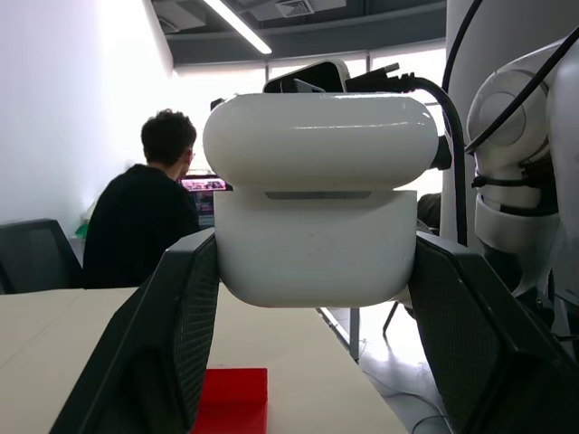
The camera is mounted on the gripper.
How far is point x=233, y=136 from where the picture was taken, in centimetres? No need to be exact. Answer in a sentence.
The depth of point x=233, y=136 is 7 cm.
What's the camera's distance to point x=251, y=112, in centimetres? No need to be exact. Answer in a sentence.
Point x=251, y=112 lies at roughly 8 cm from the camera.
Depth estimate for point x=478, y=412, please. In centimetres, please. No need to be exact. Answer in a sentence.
The distance between the camera and point x=478, y=412 comes out to 6 cm.
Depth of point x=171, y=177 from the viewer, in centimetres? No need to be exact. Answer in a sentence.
Point x=171, y=177 appears at a camera distance of 104 cm.
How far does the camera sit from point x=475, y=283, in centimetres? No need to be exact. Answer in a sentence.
The range from the camera to point x=475, y=283 is 7 cm.
